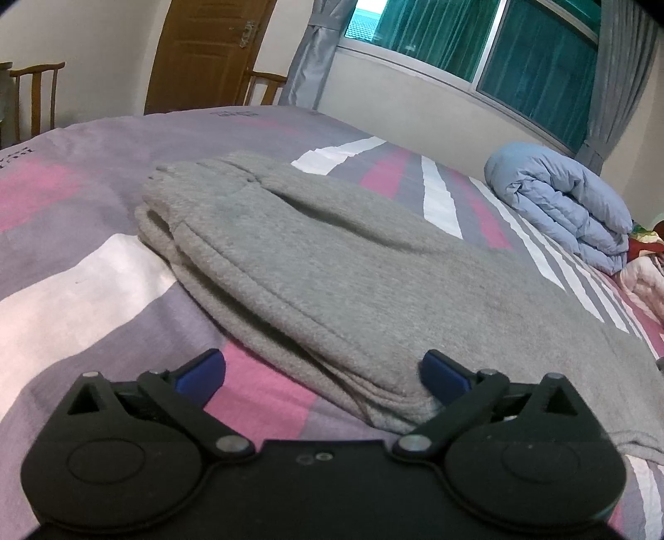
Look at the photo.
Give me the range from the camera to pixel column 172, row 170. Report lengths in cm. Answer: 16.8 centimeters.
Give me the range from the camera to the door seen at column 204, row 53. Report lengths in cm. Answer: 136.2 centimeters.
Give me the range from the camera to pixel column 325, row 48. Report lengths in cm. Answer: 123.6 centimeters.
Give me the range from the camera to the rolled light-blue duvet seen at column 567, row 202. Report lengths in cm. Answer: 69.5 centimeters.
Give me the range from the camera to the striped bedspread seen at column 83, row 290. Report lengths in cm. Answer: 12.4 centimeters.
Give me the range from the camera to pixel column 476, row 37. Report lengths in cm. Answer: 114.5 centimeters.
